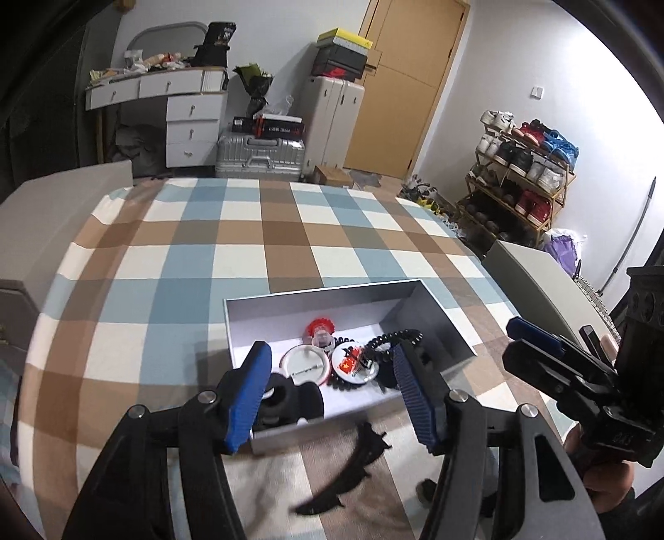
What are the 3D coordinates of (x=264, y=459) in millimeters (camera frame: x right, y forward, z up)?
(-49, 147, -125)

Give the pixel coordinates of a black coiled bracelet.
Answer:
[390,341]

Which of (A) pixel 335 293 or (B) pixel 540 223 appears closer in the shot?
(A) pixel 335 293

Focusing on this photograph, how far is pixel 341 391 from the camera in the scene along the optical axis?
0.202 meters

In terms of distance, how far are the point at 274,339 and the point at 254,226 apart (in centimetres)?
19.8

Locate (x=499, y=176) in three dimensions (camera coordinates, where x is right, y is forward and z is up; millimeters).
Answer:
(1078, 1281, 689)

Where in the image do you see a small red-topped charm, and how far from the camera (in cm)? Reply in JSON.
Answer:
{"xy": [319, 328], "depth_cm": 22.1}

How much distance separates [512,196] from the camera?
116.4 cm

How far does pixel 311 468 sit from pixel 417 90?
247.6 centimetres

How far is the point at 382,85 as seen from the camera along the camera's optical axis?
159.5 centimetres

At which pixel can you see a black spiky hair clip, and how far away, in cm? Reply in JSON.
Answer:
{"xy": [352, 465], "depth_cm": 15.0}

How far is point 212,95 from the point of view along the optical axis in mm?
1026

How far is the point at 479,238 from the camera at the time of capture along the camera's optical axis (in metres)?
1.456

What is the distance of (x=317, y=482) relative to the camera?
142 mm

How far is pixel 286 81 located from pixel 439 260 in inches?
71.91

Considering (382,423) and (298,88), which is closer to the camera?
(382,423)

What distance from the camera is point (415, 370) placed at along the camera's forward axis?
9.1cm

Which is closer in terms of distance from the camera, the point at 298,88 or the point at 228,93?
the point at 228,93

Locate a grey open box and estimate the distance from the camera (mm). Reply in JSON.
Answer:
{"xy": [431, 316], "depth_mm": 229}

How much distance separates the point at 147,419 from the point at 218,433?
0.026 m

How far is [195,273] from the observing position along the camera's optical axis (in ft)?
0.843
